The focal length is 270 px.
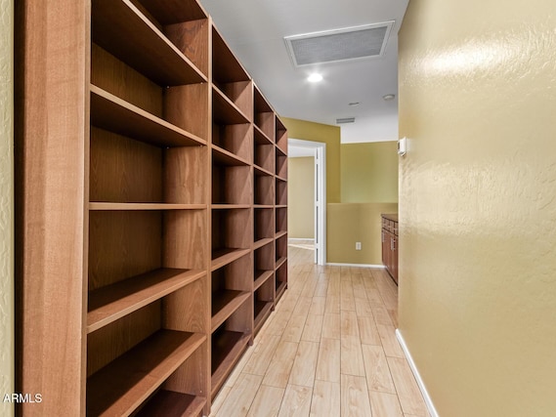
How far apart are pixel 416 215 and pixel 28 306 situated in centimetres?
172

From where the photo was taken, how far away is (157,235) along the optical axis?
1348 mm

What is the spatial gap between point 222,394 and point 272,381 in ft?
0.93

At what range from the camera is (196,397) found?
1.29 m

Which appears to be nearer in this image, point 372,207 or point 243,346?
point 243,346

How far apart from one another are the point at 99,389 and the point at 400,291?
1.82 metres

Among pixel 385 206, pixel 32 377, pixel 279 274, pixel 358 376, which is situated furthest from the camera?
pixel 385 206

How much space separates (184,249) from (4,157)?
2.44ft

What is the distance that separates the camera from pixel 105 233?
108 centimetres

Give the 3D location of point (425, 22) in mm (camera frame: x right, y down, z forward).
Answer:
(767, -962, 1379)

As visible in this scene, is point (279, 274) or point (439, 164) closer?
point (439, 164)

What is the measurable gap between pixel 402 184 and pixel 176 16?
5.57ft

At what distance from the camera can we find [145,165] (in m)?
1.28

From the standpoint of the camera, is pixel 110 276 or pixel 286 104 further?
pixel 286 104

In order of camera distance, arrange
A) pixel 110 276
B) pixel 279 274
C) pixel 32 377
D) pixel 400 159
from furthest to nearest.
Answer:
pixel 279 274
pixel 400 159
pixel 110 276
pixel 32 377

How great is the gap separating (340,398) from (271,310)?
118 centimetres

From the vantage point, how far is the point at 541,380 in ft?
1.96

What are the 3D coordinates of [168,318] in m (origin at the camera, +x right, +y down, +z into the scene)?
(-0.54, 0.55, 1.35)

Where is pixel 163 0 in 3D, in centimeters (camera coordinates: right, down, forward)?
(-50, -91, 119)

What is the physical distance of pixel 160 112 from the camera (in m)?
1.36

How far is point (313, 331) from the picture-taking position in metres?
2.14

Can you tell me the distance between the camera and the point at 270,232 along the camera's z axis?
8.64 feet

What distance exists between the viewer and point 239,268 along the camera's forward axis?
1971 mm
